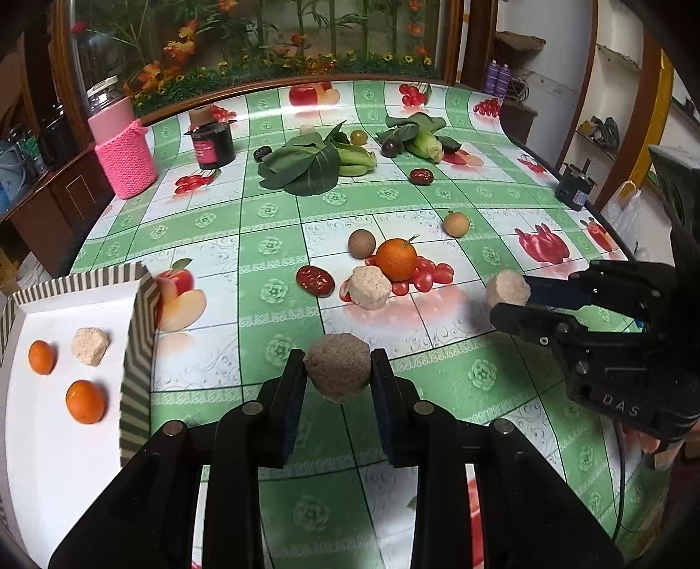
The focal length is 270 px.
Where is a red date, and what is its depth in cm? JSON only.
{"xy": [315, 280], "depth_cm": 18.5}
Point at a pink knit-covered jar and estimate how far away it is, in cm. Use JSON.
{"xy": [124, 153], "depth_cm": 24.3}
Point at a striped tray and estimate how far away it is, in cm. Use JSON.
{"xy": [140, 332], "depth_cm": 14.4}
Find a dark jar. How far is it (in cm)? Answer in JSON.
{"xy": [215, 145], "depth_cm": 29.6}
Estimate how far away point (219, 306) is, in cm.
18.8
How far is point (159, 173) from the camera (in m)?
0.335
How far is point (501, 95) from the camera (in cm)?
96.2
